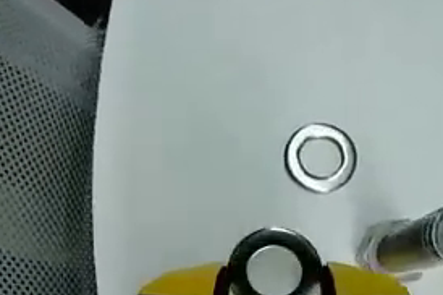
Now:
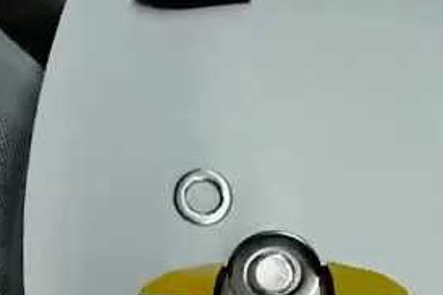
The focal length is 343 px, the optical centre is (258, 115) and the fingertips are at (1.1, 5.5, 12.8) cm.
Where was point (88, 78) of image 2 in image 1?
[158, 36]
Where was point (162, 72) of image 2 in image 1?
[246, 19]
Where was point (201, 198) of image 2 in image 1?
[318, 159]
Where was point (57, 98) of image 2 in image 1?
[122, 62]
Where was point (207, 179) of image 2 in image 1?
[324, 136]
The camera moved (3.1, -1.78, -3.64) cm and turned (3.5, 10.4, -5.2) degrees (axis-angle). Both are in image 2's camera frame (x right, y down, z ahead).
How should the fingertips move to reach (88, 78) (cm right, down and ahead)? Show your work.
In image 1: (158, 36)
Lens distortion: significant, but it mostly cancels in the depth
With the camera's turn undone = (158, 36) rotated by (-3.5, -10.4, 5.2) degrees = (95, 41)
Disparity in y = 41 - 78 = -37 px
Pixels from centre = 41 - 115 = -74 px
Depth = (focal length × move down - pixels from centre × move ahead) / disparity = (343 × (-1.78) - (-74) × (-3.64)) / (-37) = (-610.54 - 269.36) / (-37) = -879.9 / (-37) = 23.8 cm
Right of the camera ≈ -13.1 cm
Down from the camera ≈ -2.8 cm
Offset = (right, down, depth) - fingertips = (-13.1, -2.8, 23.8) - (1.1, 5.5, 12.8) = (-14.2, -8.3, 11.0) cm
Is that point where the fingertips would close? no
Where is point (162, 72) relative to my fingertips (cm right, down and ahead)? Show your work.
In image 1: (246, 19)
Lens distortion: small
With the camera's turn undone = (246, 19) rotated by (-3.5, -10.4, 5.2) degrees = (191, 36)
Disparity in y = 36 - 72 = -36 px
Pixels from centre = 36 - 115 = -79 px
Depth = (focal length × move down - pixels from centre × move ahead) / disparity = (343 × (-1.78) - (-79) × (-3.64)) / (-36) = (-610.54 - 287.56) / (-36) = -898.1 / (-36) = 24.9 cm
Right of the camera ≈ -7.3 cm
Down from the camera ≈ -3.3 cm
Offset = (right, down, depth) - fingertips = (-7.3, -3.3, 24.9) - (1.1, 5.5, 12.8) = (-8.4, -8.8, 12.1) cm
Is that point where the fingertips would close? no
